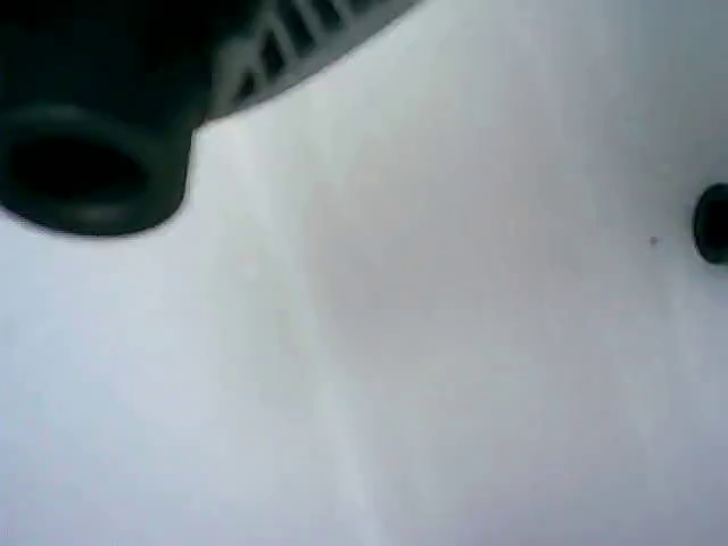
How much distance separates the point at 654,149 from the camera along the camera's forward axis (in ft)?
0.751

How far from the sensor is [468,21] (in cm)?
23.4

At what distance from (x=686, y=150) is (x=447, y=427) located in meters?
0.163

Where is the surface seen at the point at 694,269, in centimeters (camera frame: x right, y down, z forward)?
(14.0, -0.2, 22.8)

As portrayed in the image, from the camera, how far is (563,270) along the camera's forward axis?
9.14 inches

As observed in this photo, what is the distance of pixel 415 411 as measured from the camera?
23.7 cm

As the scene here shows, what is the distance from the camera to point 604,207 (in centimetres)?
23.1

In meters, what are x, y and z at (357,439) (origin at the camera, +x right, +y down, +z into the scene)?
(-0.009, 0.077, 0.239)

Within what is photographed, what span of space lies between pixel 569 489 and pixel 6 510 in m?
0.269

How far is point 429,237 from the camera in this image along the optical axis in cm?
23.7

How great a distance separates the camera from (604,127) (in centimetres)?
23.1

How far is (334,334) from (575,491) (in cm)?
12.9

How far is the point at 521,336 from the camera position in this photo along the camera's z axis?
23.3 cm

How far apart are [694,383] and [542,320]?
0.072 metres

